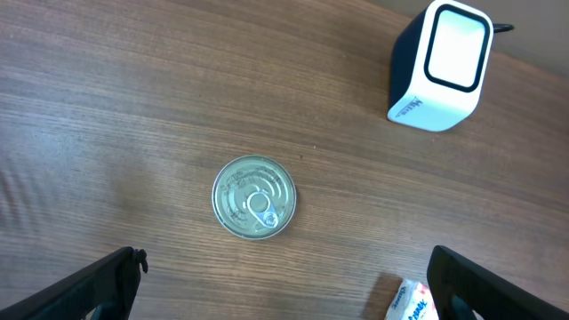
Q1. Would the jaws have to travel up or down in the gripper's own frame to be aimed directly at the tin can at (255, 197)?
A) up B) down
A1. B) down

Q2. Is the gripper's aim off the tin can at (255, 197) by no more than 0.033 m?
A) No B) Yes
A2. A) No

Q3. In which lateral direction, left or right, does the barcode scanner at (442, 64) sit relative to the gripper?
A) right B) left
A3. A) right

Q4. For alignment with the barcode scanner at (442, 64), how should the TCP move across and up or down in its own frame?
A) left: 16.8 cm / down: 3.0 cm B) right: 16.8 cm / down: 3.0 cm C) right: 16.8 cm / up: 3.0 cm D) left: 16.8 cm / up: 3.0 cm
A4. C) right: 16.8 cm / up: 3.0 cm

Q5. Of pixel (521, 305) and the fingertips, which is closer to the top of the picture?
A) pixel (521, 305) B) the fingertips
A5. B) the fingertips

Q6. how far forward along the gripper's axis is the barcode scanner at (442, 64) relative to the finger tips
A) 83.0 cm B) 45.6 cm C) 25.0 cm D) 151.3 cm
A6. C) 25.0 cm

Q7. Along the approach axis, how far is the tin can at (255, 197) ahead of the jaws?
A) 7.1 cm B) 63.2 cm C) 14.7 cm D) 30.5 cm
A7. C) 14.7 cm

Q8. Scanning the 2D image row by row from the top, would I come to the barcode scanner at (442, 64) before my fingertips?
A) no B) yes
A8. B) yes

